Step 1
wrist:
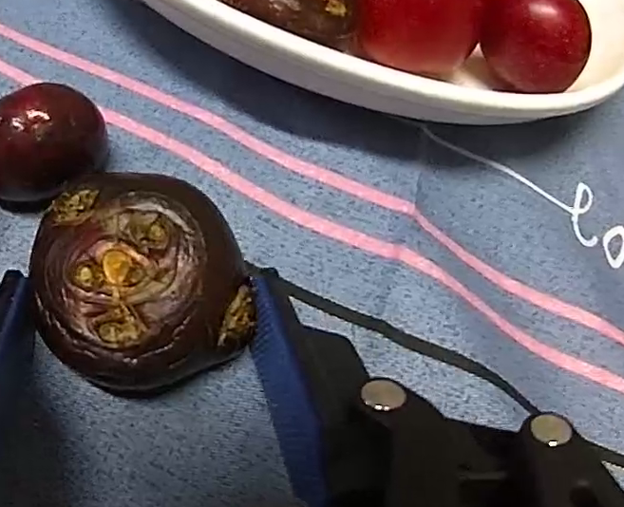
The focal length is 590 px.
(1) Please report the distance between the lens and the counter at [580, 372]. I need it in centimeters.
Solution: About 14.7 cm
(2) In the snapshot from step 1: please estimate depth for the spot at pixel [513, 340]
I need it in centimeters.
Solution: About 14.7 cm
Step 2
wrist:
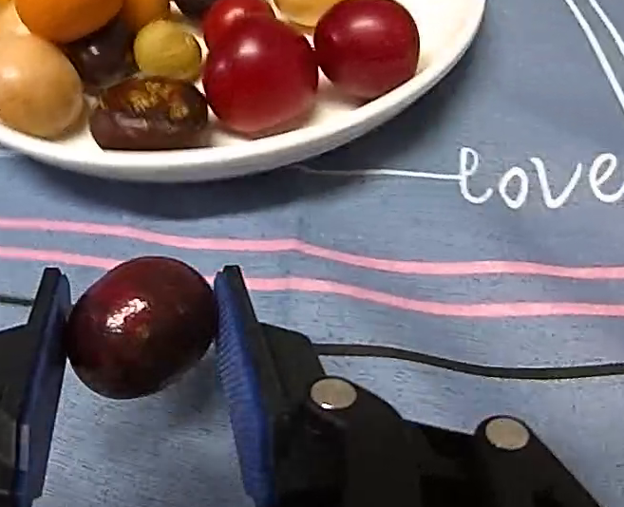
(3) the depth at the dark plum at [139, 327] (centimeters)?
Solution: About 10.3 cm
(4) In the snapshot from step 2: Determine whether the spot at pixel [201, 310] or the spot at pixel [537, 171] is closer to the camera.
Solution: The spot at pixel [201, 310]
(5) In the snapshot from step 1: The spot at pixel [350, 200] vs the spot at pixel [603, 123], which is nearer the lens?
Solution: The spot at pixel [350, 200]
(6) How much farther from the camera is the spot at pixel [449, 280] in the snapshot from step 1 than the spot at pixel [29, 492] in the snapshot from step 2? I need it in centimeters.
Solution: 8.1 cm
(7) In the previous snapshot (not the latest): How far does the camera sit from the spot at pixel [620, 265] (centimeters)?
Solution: About 17.1 cm
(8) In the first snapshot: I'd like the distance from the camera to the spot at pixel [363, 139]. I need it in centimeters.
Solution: About 16.6 cm
